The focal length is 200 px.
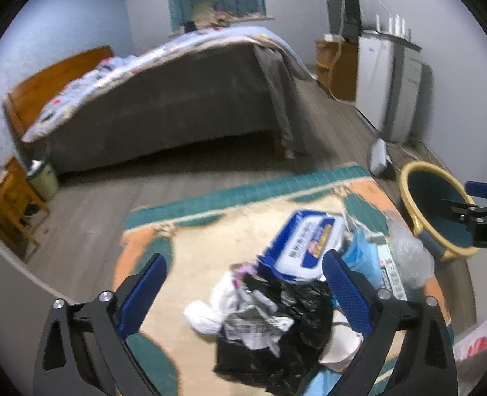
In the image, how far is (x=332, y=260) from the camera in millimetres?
97

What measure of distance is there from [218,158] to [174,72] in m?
0.426

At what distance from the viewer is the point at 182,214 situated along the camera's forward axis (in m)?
0.343

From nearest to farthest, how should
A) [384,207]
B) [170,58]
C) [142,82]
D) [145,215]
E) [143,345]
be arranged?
[143,345] < [384,207] < [145,215] < [170,58] < [142,82]

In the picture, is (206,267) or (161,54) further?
(161,54)

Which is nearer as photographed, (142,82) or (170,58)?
(170,58)

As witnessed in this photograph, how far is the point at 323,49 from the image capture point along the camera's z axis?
118.5 centimetres

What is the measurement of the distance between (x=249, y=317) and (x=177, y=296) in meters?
0.145

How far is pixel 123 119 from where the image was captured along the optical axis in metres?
0.722

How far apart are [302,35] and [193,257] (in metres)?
3.220

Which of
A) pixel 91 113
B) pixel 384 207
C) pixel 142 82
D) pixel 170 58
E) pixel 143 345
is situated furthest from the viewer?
pixel 91 113

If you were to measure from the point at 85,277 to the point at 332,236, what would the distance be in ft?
2.631

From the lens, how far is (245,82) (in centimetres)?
59.2

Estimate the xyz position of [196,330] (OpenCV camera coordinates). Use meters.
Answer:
(-0.062, 0.174, 0.210)

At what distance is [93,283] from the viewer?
0.501 meters

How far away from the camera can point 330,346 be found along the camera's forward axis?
0.458ft

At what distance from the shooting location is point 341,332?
14.4 cm

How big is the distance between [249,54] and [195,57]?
19.6 centimetres

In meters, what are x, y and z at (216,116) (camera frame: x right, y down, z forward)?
(-0.099, -0.306, 0.687)

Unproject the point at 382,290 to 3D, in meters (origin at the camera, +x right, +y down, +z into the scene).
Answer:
(0.058, 0.039, 0.061)

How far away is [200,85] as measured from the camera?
61.9 cm

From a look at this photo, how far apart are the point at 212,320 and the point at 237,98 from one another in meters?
0.658

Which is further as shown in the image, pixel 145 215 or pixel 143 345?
pixel 145 215
